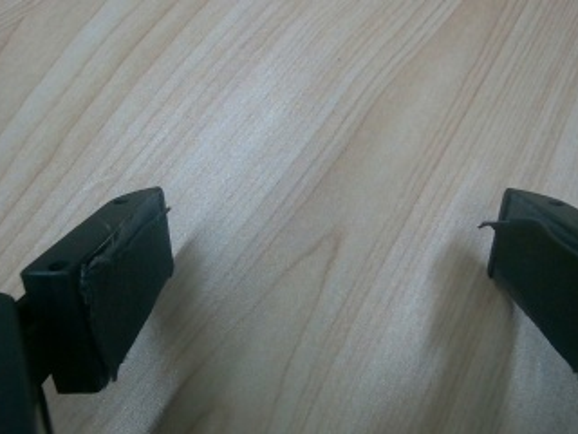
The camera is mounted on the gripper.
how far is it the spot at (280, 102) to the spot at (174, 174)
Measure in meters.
0.040
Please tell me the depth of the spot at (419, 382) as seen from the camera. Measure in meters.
0.090
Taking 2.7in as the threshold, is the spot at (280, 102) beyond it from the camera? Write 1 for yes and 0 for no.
1
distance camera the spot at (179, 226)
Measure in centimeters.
10.6
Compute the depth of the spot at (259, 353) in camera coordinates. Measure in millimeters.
93
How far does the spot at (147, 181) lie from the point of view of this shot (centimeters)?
11.2
